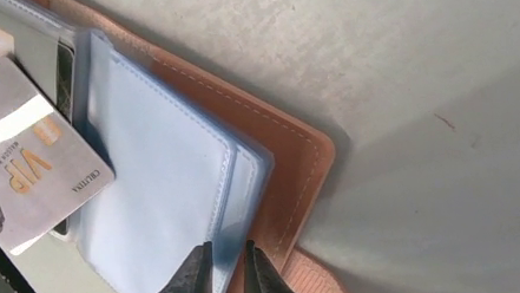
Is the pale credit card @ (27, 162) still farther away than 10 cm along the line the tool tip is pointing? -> No
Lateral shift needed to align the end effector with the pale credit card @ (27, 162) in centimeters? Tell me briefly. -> My estimate is 7.4 cm to the left.
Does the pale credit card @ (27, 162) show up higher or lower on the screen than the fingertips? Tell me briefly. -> In the image, the pale credit card @ (27, 162) appears higher than the fingertips.
